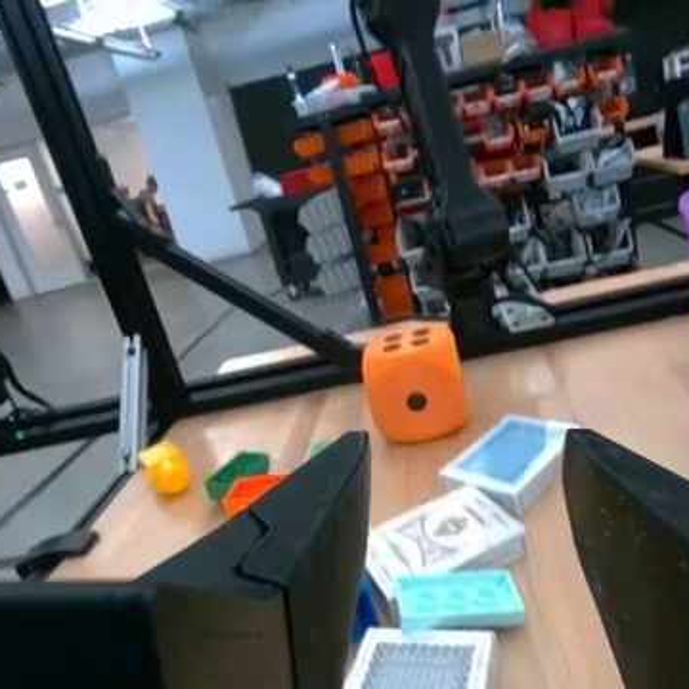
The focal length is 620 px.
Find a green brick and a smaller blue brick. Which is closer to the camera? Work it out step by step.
Green brick: pixel (251, 462), depth ≈ 51.6 cm
Smaller blue brick: pixel (464, 600), depth ≈ 32.1 cm
Depths: 32.1 < 51.6
Closer to the camera: smaller blue brick
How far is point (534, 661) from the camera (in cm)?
29.8
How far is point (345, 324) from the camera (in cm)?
304.5
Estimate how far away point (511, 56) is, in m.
2.051
